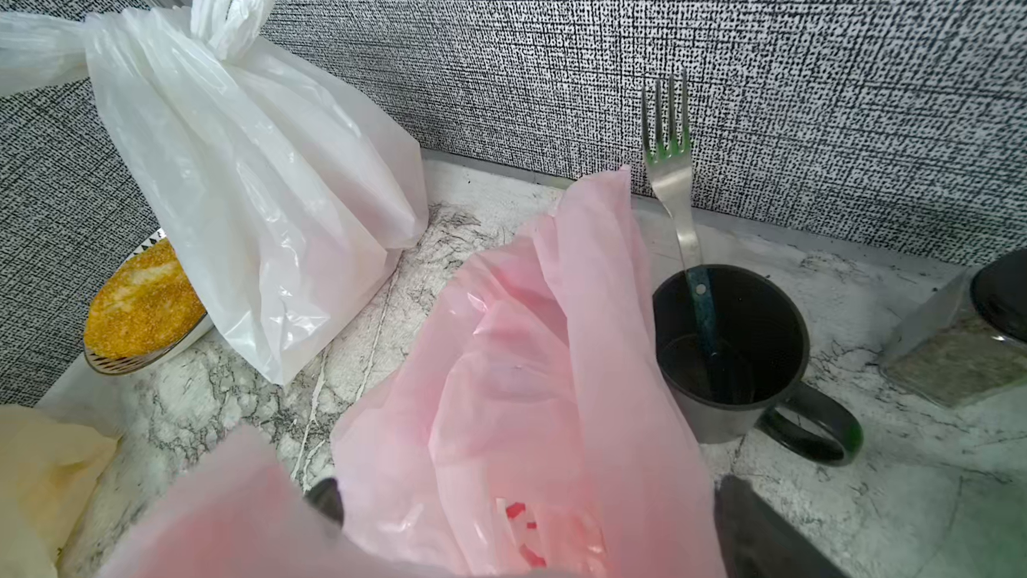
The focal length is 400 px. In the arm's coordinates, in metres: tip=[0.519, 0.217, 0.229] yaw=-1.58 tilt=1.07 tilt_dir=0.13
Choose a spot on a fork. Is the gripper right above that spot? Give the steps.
Fork: at (675, 181)
Spot straight below the gripper: (607, 540)
Offset right in the picture: about 0.064 m
Offset up in the picture: about 0.148 m
Picture right, in the arm's axes = (cos(yaw), sin(yaw)) = (cos(-1.58), sin(-1.58)) = (-0.009, -1.000)
Picture up, in the arm's axes = (-sin(yaw), cos(yaw)) = (1.000, -0.009)
Move = offset right * picture right + offset up * picture up = 0.064 * (-0.009, -1.000) + 0.148 * (1.000, -0.009) = (0.147, -0.065) m
New position = tip + move = (0.519, 0.217) + (0.147, -0.065) = (0.666, 0.152) m
Length of the move = sqrt(0.147^2 + (-0.065)^2) = 0.161 m
Lined up (within 0.02 m)? 0.161 >= 0.02, so no
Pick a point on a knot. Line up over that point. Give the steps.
Knot: at (223, 26)
Spot straight below the gripper: (607, 540)
Offset right in the picture: about -0.198 m
Offset up in the picture: about 0.254 m
Picture right, in the arm's axes = (cos(yaw), sin(yaw)) = (cos(-1.58), sin(-1.58)) = (-0.009, -1.000)
Picture up, in the arm's axes = (-sin(yaw), cos(yaw)) = (1.000, -0.009)
Move = offset right * picture right + offset up * picture up = -0.198 * (-0.009, -1.000) + 0.254 * (1.000, -0.009) = (0.256, 0.196) m
New position = tip + move = (0.519, 0.217) + (0.256, 0.196) = (0.775, 0.413) m
Length of the move = sqrt(0.256^2 + 0.196^2) = 0.322 m
Lined up to begin with (within 0.02 m)? 0.322 >= 0.02, so no
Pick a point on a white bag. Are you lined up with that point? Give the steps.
White bag: at (254, 191)
Spot straight below the gripper: (607, 540)
Offset right in the picture: about -0.234 m
Offset up in the picture: about 0.208 m
Picture right, in the arm's axes = (cos(yaw), sin(yaw)) = (cos(-1.58), sin(-1.58)) = (-0.009, -1.000)
Picture up, in the arm's axes = (-sin(yaw), cos(yaw)) = (1.000, -0.009)
Move = offset right * picture right + offset up * picture up = -0.234 * (-0.009, -1.000) + 0.208 * (1.000, -0.009) = (0.210, 0.232) m
New position = tip + move = (0.519, 0.217) + (0.210, 0.232) = (0.729, 0.449) m
Length of the move = sqrt(0.210^2 + 0.232^2) = 0.313 m
Lined up (within 0.02 m)? 0.313 >= 0.02, so no
